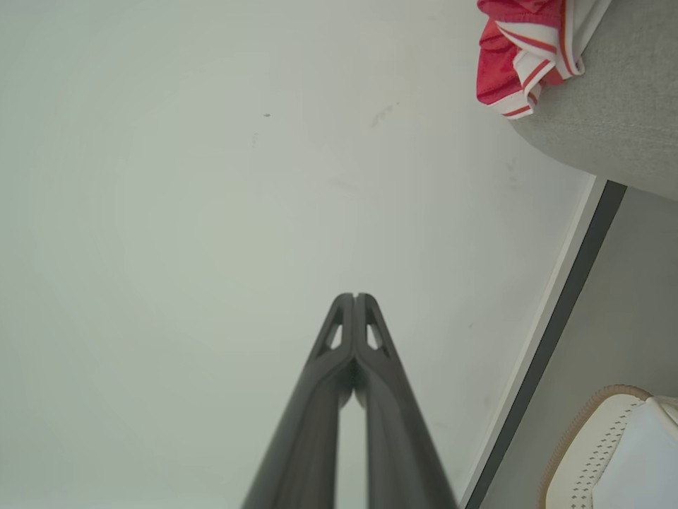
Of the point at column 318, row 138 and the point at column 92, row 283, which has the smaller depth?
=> point at column 318, row 138
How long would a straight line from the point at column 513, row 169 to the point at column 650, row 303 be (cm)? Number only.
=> 29.8
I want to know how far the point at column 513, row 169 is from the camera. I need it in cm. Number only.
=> 54.7
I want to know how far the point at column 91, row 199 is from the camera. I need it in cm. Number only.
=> 55.5
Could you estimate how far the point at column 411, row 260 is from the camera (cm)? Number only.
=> 60.6
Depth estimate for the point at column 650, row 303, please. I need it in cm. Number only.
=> 49.4
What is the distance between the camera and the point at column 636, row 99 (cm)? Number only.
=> 19.5
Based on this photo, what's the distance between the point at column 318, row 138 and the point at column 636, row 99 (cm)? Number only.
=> 40.1
